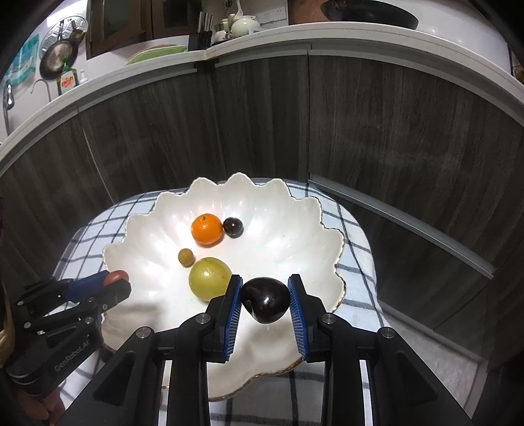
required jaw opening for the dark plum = 2.6 centimeters
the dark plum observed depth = 10.2 centimeters
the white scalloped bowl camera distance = 27.1 centimeters
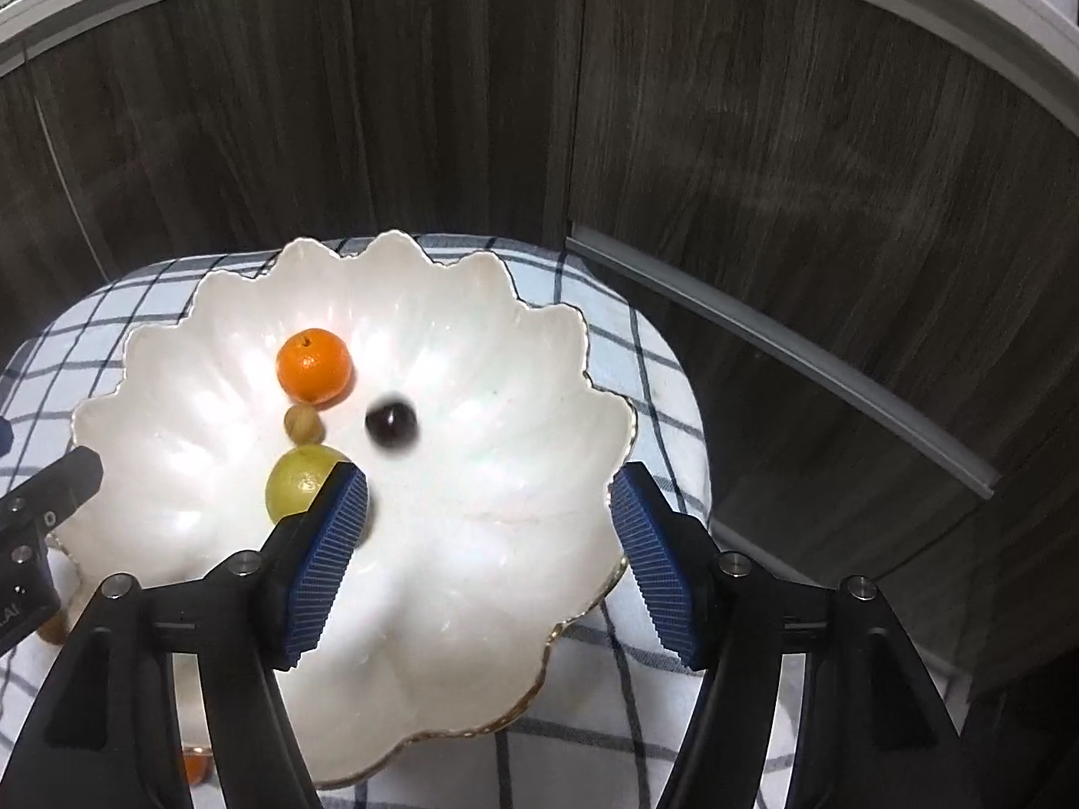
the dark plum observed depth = 25.5 centimeters
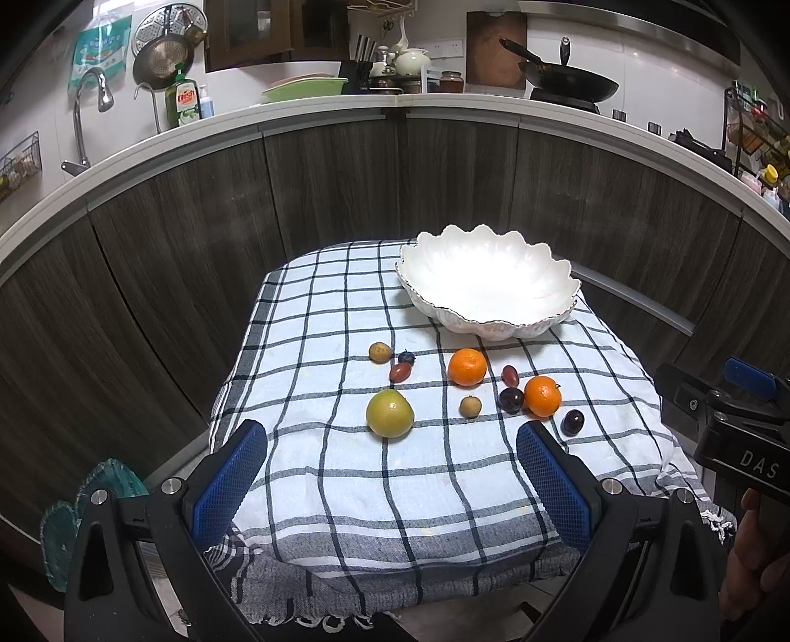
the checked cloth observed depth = 26.5 centimeters
